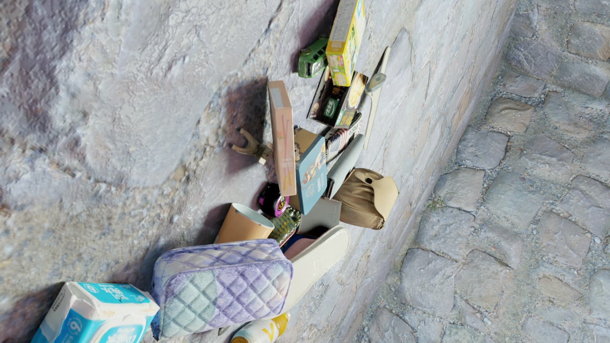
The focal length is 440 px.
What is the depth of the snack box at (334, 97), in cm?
84.1
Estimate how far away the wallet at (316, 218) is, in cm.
95.8
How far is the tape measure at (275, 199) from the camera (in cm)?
78.8
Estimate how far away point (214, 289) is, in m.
0.591
